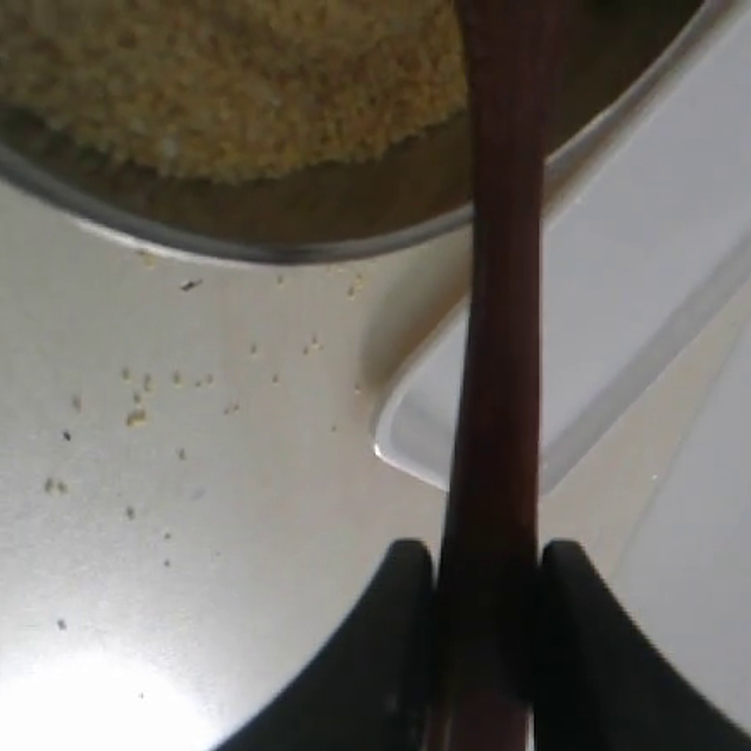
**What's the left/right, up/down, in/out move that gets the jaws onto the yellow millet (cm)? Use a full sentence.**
The hand-frame displacement from the fingertips to the yellow millet is 3.1cm to the left, 6.8cm up and 0.2cm forward.

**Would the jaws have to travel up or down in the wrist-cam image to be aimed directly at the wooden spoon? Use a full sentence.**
In the camera picture, the jaws need to travel toward the wooden spoon by going up.

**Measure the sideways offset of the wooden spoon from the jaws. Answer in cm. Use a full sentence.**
The lateral shift required before the jaws line up with the wooden spoon is 0.4cm to the right.

